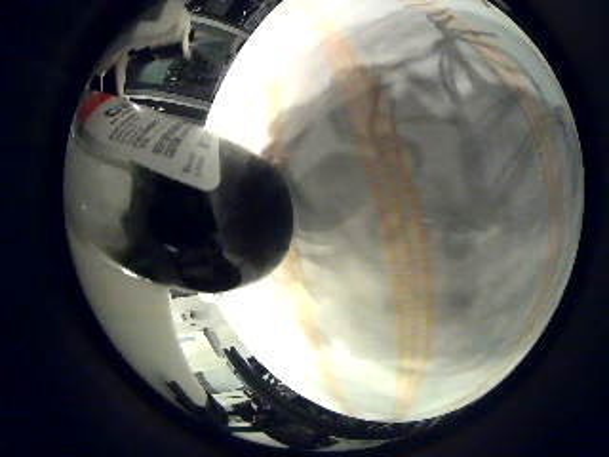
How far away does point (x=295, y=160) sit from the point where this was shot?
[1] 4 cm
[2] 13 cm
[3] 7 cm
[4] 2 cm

3

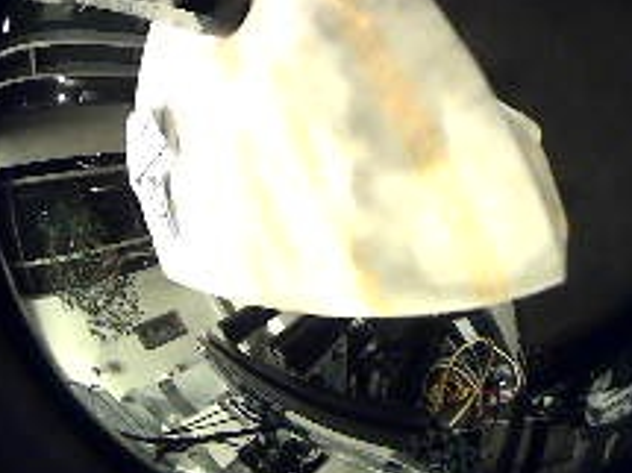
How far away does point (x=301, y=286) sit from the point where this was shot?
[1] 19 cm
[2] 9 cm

1

